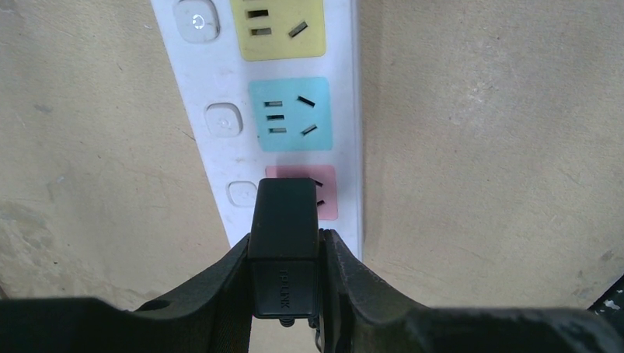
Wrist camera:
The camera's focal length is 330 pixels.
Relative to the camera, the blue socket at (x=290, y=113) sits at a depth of 14.4 cm.
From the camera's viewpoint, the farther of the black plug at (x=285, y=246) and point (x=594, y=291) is point (x=594, y=291).
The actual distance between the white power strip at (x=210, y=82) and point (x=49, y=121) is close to 13.0 cm.
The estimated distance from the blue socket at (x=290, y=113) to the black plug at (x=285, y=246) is 5.9 cm.
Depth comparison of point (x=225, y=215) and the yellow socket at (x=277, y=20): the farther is point (x=225, y=215).
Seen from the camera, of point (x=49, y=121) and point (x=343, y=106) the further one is point (x=49, y=121).
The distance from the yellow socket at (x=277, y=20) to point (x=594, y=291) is 26.5 cm.
